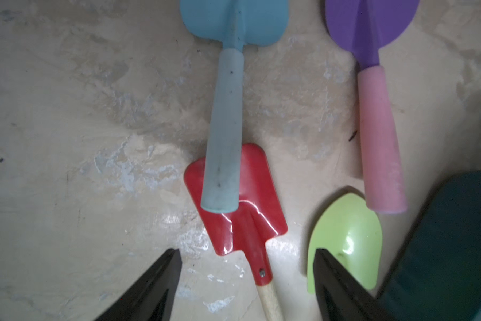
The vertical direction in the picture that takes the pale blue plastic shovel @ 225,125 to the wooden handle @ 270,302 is down.
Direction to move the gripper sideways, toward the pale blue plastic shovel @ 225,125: left.
